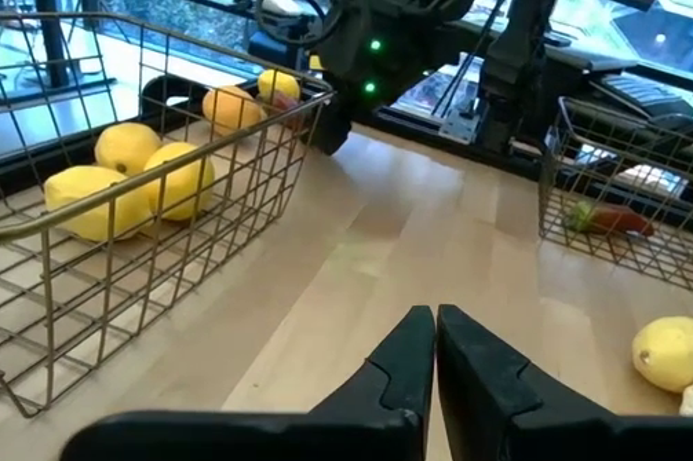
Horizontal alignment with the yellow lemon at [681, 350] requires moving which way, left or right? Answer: I'd say right.
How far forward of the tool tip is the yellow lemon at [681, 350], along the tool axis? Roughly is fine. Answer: The yellow lemon at [681, 350]: 17 centimeters.
